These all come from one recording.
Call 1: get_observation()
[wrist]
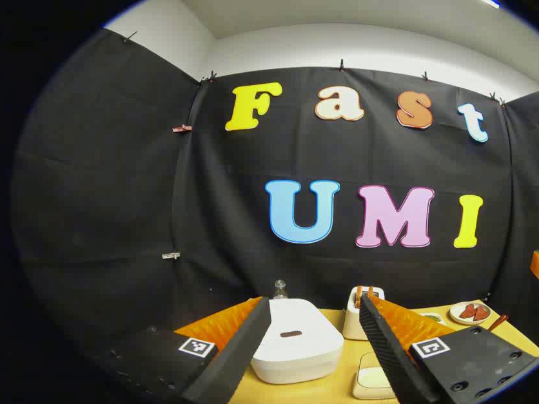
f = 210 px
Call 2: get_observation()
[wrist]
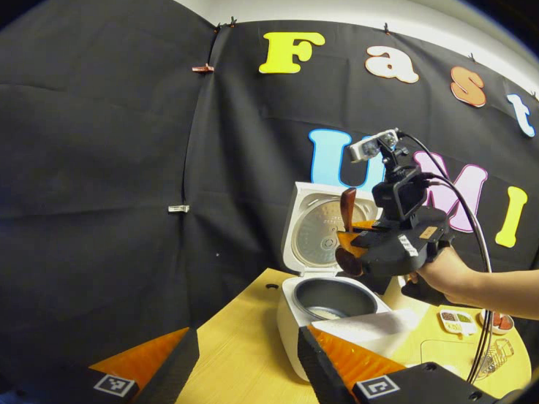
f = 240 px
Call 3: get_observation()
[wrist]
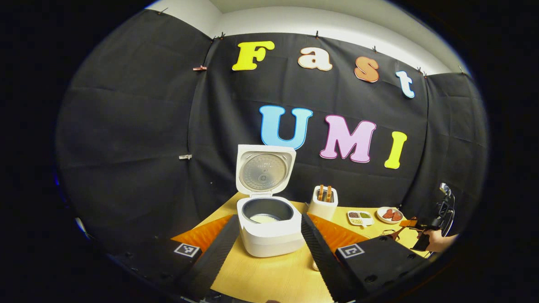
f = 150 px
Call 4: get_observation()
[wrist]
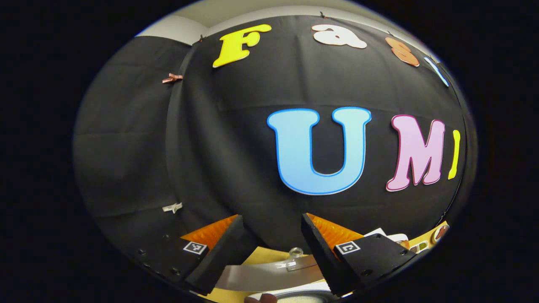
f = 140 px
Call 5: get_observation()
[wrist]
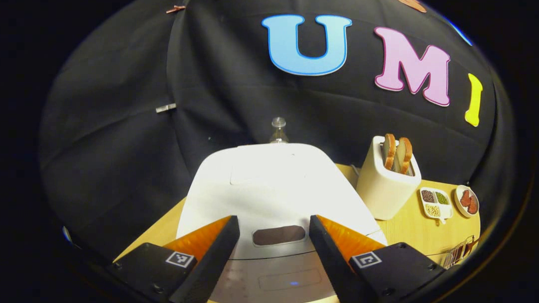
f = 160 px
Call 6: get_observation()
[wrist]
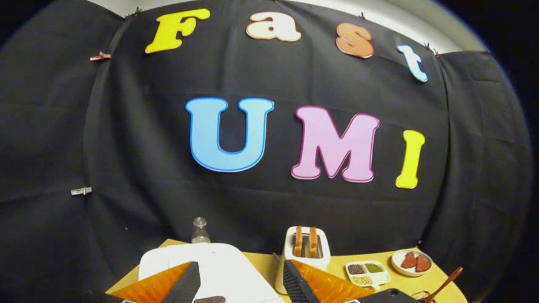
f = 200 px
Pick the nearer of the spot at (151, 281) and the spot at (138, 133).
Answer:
The spot at (151, 281).
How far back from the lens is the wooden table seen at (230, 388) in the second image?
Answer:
11.7 in.
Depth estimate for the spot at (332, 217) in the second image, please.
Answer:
21.4 in.
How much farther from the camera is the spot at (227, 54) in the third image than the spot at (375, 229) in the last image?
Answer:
7.0 in.
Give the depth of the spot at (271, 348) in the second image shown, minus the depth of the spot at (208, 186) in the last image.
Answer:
-10.1 in.
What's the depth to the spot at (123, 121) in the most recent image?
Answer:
25.1 in.
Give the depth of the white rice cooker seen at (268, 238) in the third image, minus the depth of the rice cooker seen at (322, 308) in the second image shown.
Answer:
-8.9 in.
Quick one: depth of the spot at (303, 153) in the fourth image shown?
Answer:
16.0 in.
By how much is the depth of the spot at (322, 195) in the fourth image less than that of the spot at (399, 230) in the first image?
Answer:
13.5 in.
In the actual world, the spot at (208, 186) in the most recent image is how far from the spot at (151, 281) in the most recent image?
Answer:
25.6 in.
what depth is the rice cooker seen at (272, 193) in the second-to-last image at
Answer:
8.3 in.
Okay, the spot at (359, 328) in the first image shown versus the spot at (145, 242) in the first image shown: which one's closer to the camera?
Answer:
The spot at (359, 328) in the first image shown.
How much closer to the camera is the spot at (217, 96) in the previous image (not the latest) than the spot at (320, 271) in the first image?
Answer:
8.6 in.
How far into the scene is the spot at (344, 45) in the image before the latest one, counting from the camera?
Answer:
15.2 in.
